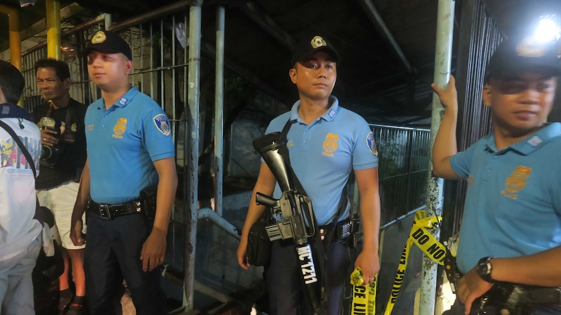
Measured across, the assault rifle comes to 0.19 meters.
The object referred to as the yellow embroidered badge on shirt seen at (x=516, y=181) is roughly 0.10 meters long.
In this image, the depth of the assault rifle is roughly 1.35 meters.
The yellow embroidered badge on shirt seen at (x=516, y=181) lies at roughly 1.01 meters from the camera.
